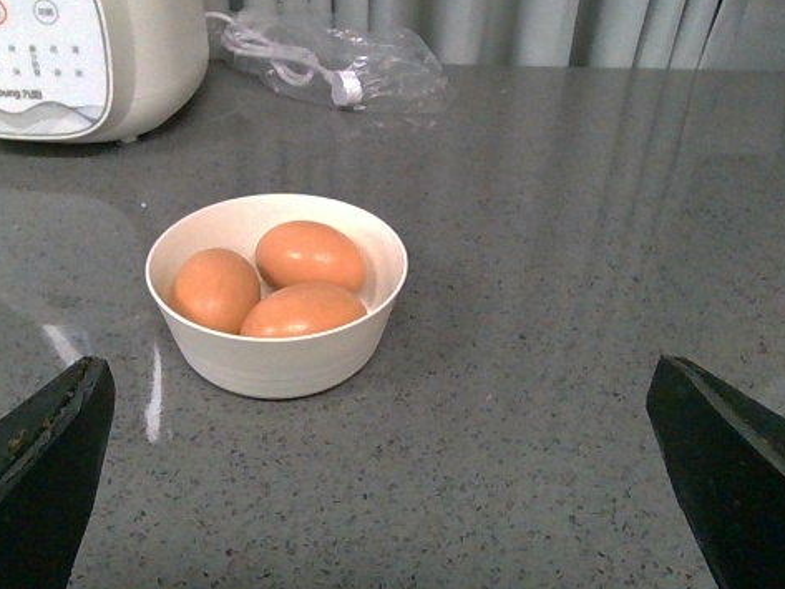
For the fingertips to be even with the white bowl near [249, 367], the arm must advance 129 mm.
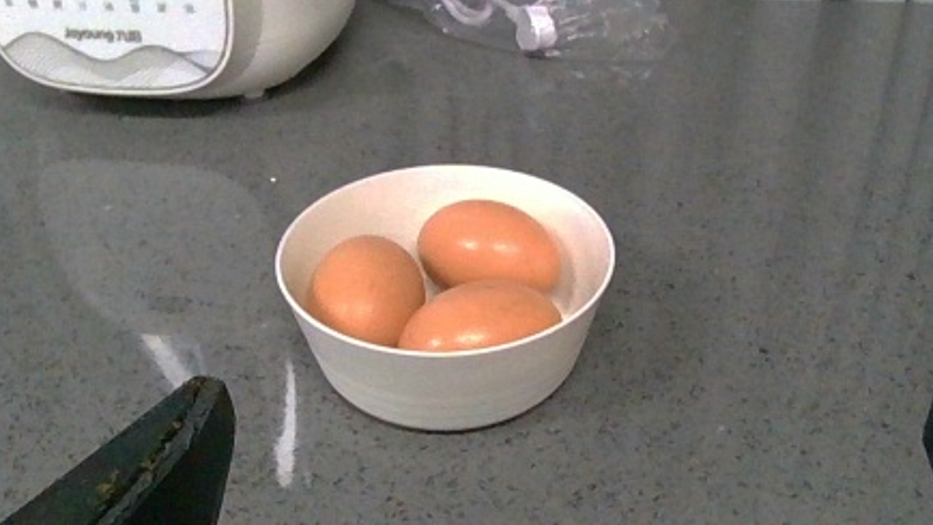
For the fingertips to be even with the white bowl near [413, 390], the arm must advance 127 mm.
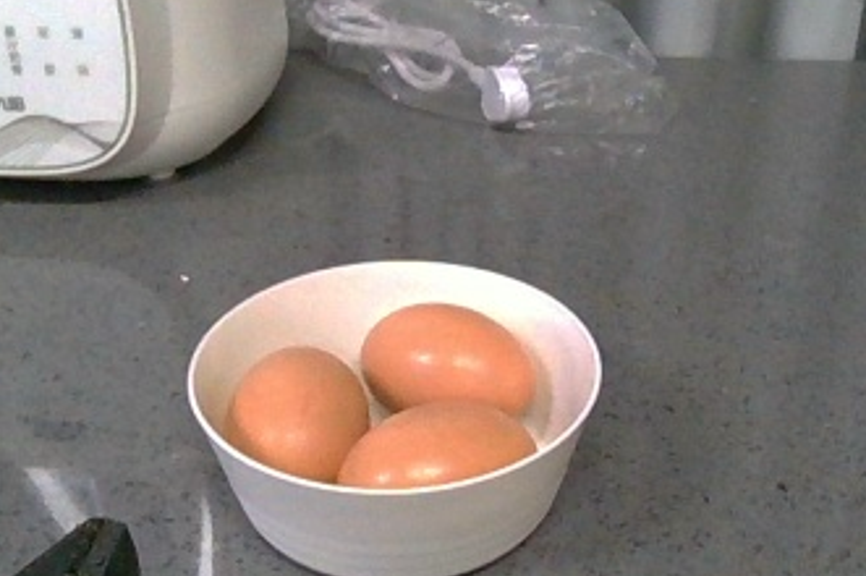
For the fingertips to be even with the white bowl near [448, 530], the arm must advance 130 mm.
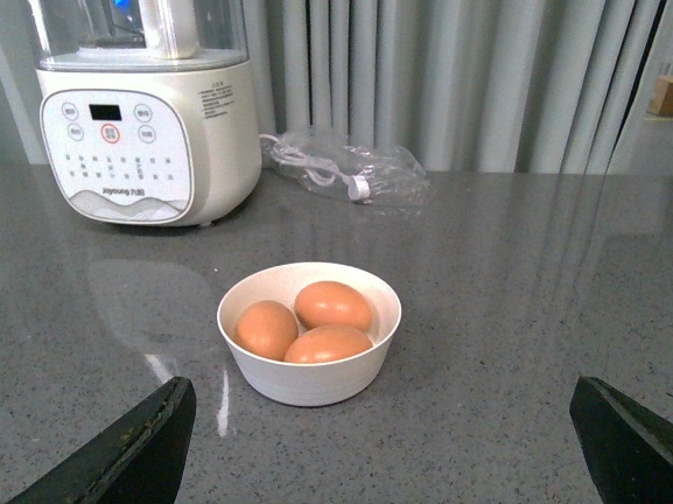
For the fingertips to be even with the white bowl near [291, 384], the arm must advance 129 mm.
